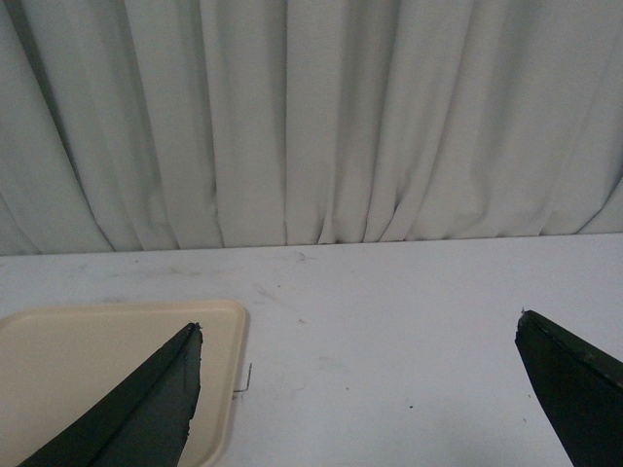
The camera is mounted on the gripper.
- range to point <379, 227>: 0.614 m
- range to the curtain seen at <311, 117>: 0.483 m
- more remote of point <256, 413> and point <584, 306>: point <584, 306>
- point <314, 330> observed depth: 0.469 m
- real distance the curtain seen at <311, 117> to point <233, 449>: 0.373 m
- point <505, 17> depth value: 0.447 m
